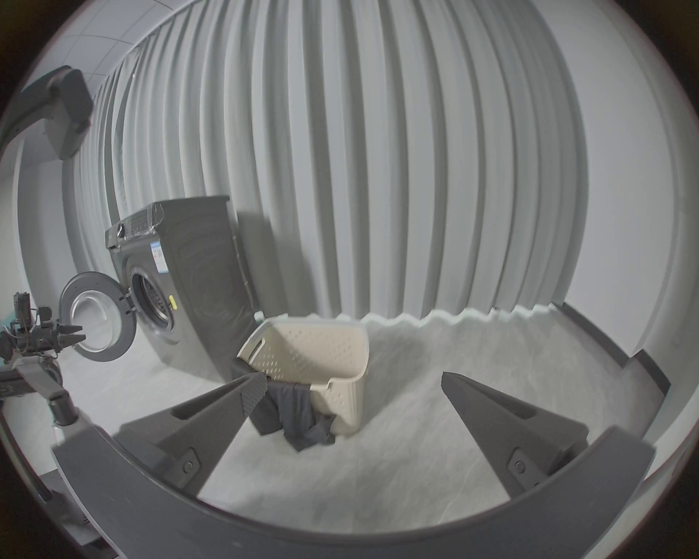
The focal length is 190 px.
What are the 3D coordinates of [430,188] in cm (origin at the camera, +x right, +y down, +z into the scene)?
(39.0, -44.0, 82.2)

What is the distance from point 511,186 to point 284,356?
1.38 meters

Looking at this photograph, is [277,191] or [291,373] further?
[277,191]

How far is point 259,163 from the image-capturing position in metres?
0.86

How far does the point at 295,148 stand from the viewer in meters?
0.84

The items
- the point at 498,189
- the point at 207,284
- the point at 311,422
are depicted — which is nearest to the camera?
the point at 311,422

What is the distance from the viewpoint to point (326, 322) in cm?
65.5

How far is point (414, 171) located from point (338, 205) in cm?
42.4

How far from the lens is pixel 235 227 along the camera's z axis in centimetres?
95.1

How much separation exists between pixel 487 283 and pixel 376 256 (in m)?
0.72

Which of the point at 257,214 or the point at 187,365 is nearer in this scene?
the point at 187,365

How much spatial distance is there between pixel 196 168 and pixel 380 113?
113.2cm

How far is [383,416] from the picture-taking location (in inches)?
23.98

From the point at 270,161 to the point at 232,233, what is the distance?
411mm

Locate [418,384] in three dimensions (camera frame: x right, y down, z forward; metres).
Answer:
(0.299, 0.458, 0.728)

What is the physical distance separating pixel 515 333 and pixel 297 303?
138.1 cm

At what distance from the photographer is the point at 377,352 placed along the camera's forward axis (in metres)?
0.94

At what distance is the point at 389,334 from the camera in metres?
1.06

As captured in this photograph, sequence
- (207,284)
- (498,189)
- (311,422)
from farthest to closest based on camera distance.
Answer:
(498,189) > (207,284) > (311,422)

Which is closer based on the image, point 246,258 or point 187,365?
point 187,365

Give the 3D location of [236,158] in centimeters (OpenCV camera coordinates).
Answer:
(-61.5, -65.4, 82.0)

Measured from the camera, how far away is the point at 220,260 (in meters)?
0.74

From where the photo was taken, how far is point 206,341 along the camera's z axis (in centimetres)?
63.3
